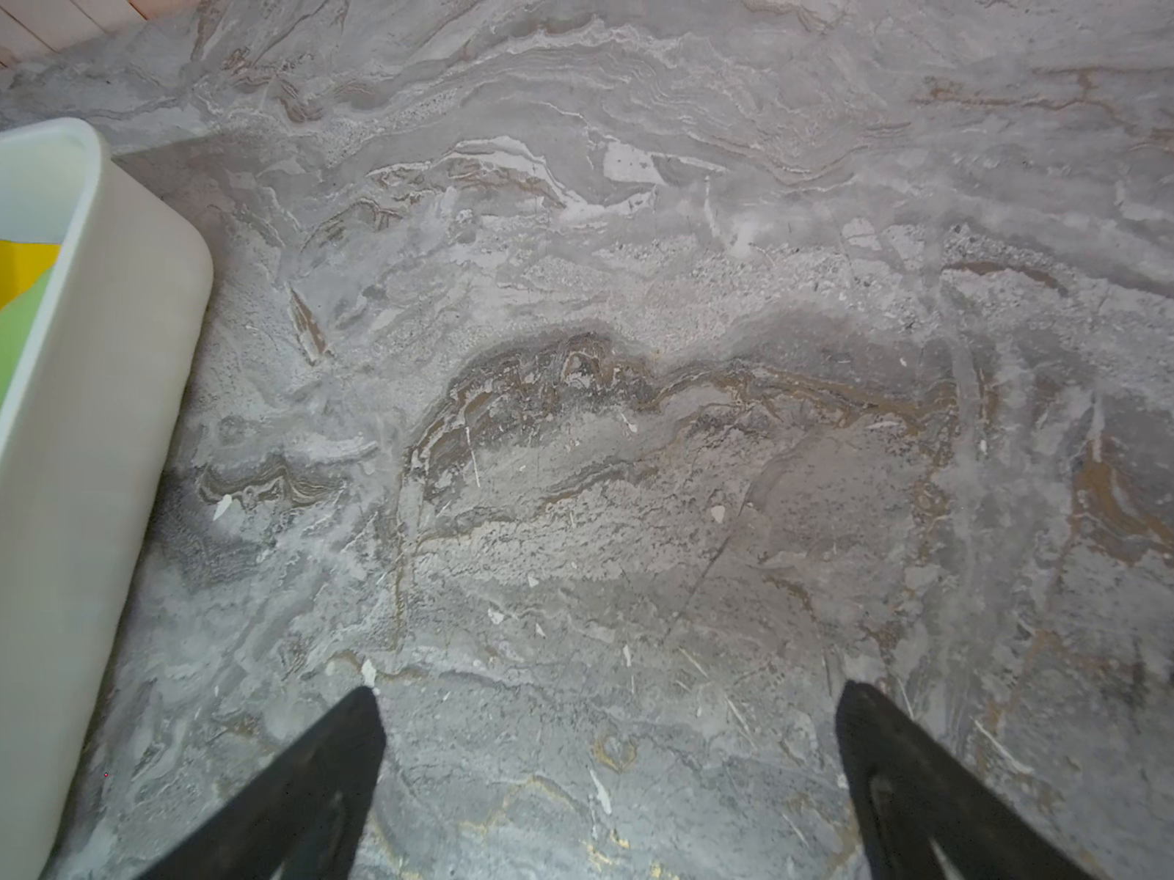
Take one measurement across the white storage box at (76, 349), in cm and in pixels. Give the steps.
True span ≈ 27.5 cm
Endpoints: (76, 119), (76, 766)
Apparent span = 766 - 119 = 647 px
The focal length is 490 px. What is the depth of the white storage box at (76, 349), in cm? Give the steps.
Depth = focal length * true span / apparent span = 490 * 27.5 / 647 = 20.8 cm
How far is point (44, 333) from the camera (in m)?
0.196
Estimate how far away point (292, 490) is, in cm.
23.5
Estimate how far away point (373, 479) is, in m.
0.226
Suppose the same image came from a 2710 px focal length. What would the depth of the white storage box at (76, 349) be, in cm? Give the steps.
Depth = focal length * true span / apparent span = 2710 * 27.5 / 647 = 115.2 cm
